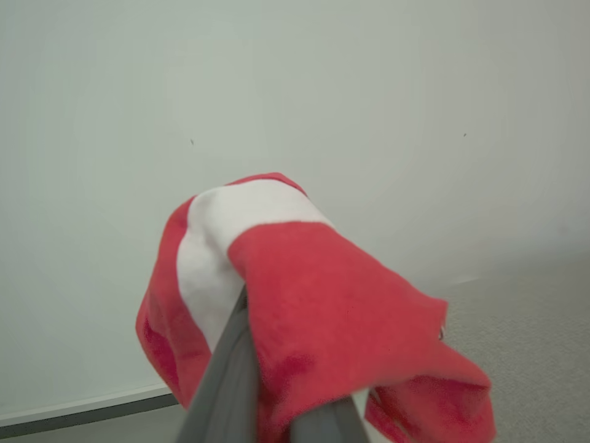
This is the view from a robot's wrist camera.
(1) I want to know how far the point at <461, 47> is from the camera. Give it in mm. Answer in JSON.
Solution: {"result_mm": 572}
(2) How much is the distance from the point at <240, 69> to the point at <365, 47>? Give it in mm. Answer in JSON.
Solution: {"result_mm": 221}
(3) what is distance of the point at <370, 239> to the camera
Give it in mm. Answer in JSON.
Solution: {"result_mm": 653}
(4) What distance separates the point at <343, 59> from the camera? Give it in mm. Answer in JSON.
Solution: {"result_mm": 542}
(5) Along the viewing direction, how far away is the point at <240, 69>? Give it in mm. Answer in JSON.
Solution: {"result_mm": 517}
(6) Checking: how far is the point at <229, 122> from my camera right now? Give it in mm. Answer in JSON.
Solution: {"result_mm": 535}
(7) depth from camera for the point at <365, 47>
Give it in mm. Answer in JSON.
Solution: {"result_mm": 544}
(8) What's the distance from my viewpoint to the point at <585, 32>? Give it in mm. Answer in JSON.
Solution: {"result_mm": 606}
